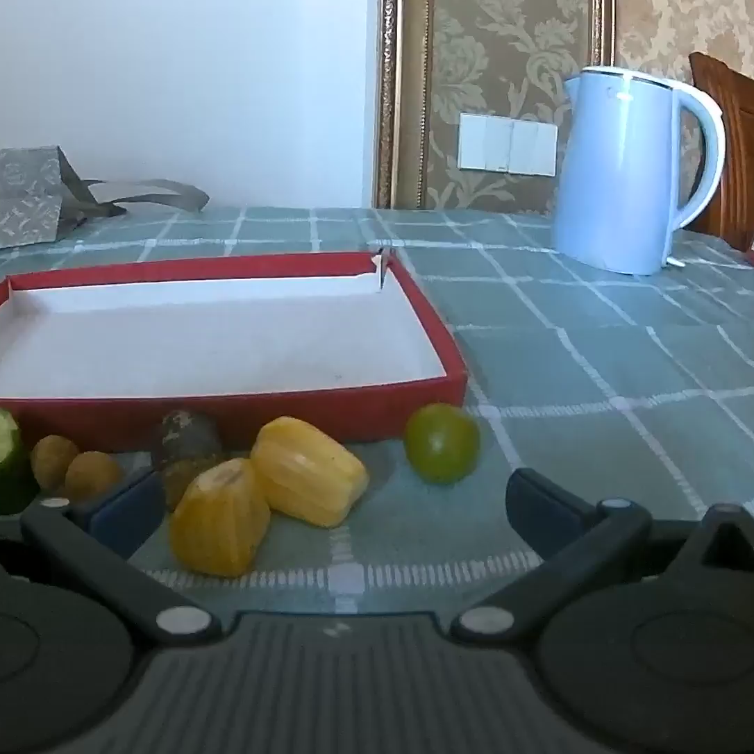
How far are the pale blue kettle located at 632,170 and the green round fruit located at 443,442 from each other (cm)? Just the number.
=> 45.7
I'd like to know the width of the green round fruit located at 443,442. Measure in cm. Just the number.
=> 3.5
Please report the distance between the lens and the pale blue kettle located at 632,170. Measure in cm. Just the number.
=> 48.5
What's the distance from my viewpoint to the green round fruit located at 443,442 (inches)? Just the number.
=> 8.6
